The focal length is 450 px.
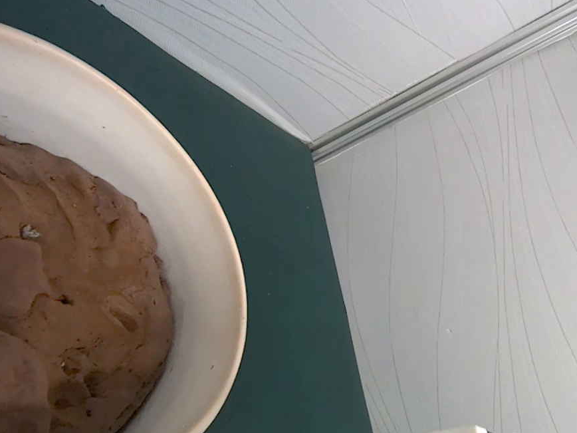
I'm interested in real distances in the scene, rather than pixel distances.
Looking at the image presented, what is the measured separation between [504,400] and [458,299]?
158 mm

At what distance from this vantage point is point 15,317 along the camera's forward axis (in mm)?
250

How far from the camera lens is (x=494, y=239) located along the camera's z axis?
2.087 ft

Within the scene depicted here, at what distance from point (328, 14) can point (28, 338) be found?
1.650 feet

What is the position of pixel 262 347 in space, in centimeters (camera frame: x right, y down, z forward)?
(-2.7, 14.5, 54.2)

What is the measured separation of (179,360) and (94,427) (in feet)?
0.180

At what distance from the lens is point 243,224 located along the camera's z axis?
0.604m

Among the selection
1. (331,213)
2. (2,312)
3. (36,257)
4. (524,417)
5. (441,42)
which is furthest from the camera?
(331,213)

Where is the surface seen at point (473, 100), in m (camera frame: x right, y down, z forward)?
(0.308, -0.183, 0.716)

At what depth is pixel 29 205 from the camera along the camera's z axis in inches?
11.06

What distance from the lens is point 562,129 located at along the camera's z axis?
2.018 feet

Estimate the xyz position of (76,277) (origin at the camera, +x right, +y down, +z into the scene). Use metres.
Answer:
(-0.107, 0.033, 0.280)

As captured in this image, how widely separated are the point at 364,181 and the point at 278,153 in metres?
0.162

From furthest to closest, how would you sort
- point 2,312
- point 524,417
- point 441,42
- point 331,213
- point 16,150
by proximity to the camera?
point 331,213, point 441,42, point 524,417, point 16,150, point 2,312

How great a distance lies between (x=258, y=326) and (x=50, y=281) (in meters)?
0.306

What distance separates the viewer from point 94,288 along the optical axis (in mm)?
285

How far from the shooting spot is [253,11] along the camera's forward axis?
601mm

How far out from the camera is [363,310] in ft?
2.429

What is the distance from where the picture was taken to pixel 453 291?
2.146ft

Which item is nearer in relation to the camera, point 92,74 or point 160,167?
point 92,74

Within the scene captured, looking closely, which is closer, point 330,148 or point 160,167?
point 160,167

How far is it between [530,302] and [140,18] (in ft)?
1.945

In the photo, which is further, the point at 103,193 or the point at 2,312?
the point at 103,193
